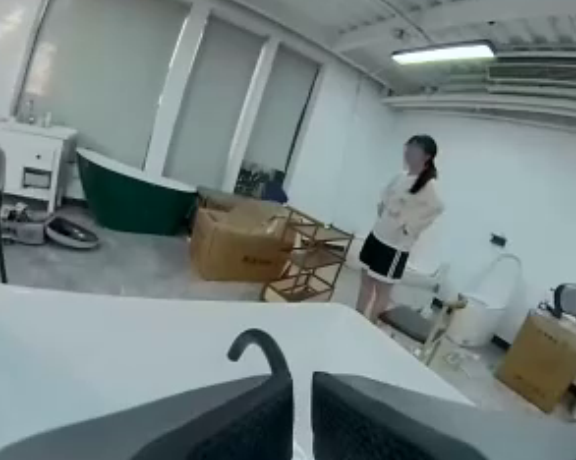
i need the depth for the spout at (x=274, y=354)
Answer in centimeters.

~38.0 cm

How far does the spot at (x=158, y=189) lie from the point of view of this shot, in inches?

~111.3 in

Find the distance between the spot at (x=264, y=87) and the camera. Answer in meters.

~3.657 m

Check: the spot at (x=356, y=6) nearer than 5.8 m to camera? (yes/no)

yes

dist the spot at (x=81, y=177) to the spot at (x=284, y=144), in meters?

~2.604 m

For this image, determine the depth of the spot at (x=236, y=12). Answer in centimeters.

~316.6 cm

